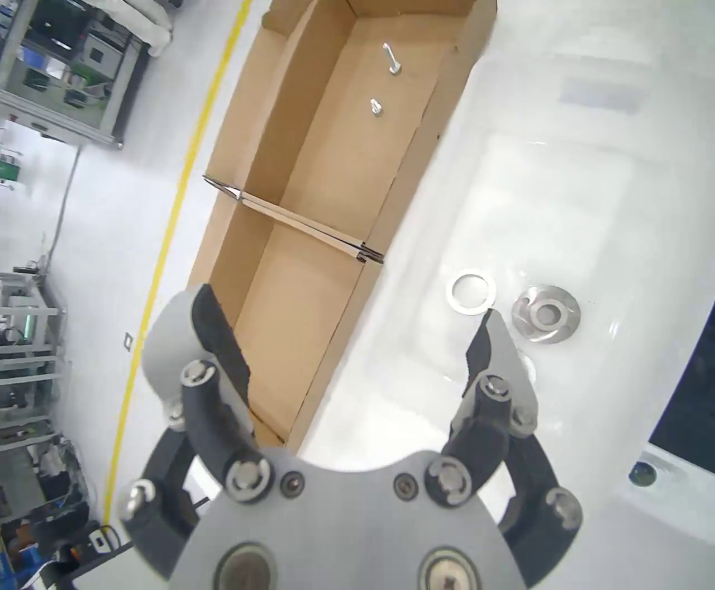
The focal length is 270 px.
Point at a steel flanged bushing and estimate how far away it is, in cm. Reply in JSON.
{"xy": [544, 314], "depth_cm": 24.1}
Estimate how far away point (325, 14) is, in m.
0.340
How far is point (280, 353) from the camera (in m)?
0.404
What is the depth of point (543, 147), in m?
0.262
